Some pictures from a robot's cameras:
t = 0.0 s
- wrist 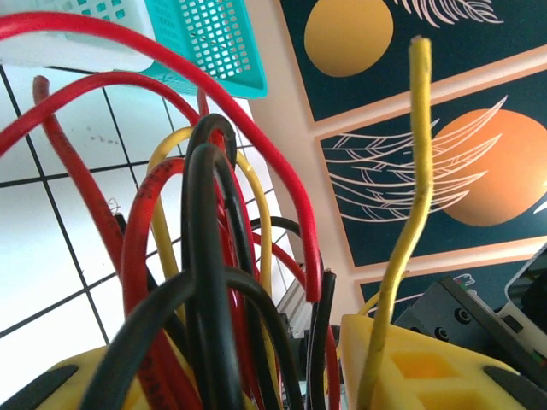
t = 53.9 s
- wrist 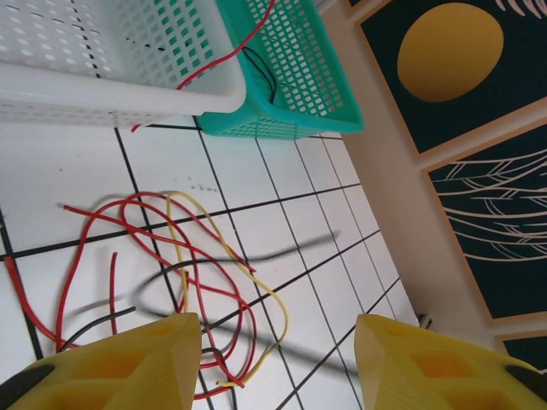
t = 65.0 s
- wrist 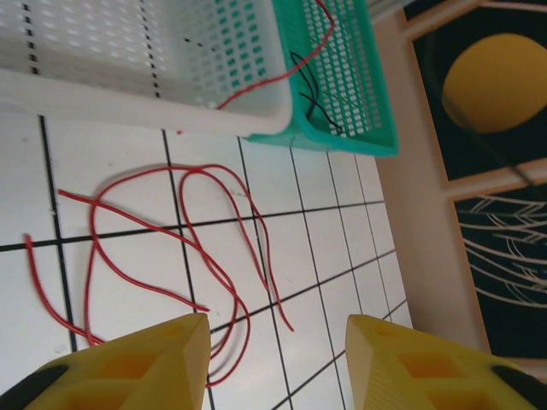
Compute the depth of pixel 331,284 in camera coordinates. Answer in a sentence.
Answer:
From where the picture was taken, pixel 331,284 is about 18.7 inches away.
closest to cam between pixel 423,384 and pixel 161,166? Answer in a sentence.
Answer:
Comparing pixel 423,384 and pixel 161,166, the smaller distance from the camera belongs to pixel 423,384.
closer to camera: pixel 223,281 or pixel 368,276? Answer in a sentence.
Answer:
In the comparison between pixel 223,281 and pixel 368,276, the closer to the camera is pixel 223,281.
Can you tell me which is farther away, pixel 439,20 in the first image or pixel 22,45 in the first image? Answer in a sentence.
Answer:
Depth comparison of pixel 439,20 in the first image and pixel 22,45 in the first image: the farther is pixel 439,20 in the first image.
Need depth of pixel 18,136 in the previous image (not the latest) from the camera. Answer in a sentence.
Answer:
Pixel 18,136 in the previous image (not the latest) has a depth from the camera of 9.3 inches.
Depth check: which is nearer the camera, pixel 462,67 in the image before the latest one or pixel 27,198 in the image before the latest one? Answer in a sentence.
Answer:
Comparing pixel 462,67 in the image before the latest one with pixel 27,198 in the image before the latest one, the nearer to the camera is pixel 27,198 in the image before the latest one.
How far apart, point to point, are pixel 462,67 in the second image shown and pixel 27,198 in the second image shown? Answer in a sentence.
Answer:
The estimated distance from pixel 27,198 in the second image shown to pixel 462,67 in the second image shown is 27.7 inches.
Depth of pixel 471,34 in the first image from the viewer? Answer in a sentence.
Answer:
The scene depth at pixel 471,34 in the first image is 24.6 inches.
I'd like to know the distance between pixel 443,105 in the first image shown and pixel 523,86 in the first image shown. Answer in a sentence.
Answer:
The straight-line distance between pixel 443,105 in the first image shown and pixel 523,86 in the first image shown is 5.3 inches.
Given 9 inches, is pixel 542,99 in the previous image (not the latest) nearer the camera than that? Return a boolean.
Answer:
False
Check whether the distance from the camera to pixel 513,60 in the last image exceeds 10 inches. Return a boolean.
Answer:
True
